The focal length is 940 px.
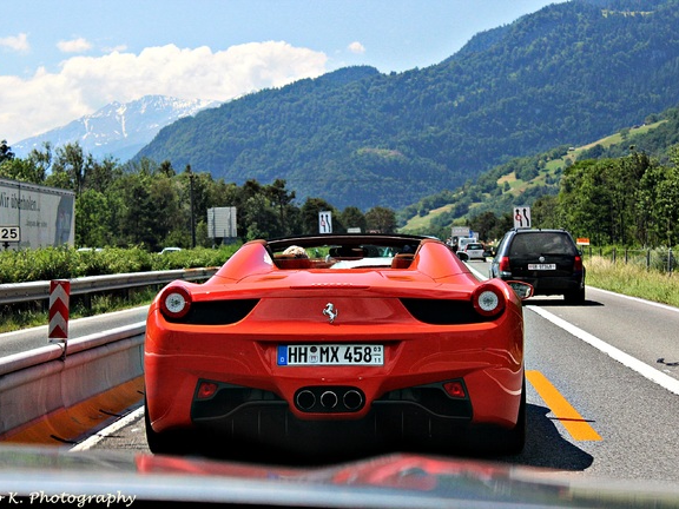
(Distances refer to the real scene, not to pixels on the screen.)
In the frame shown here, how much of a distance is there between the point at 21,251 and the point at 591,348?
1509 cm

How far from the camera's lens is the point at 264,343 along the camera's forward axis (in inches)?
188

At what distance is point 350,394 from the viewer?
185 inches

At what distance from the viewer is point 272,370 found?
185 inches

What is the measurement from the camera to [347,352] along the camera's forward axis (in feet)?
15.5

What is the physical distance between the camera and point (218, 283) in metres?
5.32

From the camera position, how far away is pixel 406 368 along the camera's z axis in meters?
4.69

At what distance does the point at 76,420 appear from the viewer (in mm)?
6677

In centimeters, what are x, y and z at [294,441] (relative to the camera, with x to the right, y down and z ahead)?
(-23, 96, 486)

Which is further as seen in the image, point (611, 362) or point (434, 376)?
point (611, 362)

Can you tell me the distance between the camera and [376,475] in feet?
8.12

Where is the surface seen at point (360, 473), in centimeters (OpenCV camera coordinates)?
(6, 59, 254)

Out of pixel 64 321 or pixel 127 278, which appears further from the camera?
pixel 127 278

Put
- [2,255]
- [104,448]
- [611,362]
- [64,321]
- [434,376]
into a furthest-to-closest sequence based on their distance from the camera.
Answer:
[2,255] → [611,362] → [64,321] → [104,448] → [434,376]

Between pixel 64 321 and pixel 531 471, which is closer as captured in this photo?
pixel 531 471

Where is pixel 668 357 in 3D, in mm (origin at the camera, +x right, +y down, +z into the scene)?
(3822, 1197, 10895)

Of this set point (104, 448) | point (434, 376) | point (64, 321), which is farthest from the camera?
point (64, 321)

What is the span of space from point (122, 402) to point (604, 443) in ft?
12.7

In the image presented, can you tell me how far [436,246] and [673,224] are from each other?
75046mm

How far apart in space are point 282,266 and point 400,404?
1.92 meters

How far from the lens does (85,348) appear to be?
7193mm

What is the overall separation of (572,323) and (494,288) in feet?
37.2

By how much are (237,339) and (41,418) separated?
2.06 m
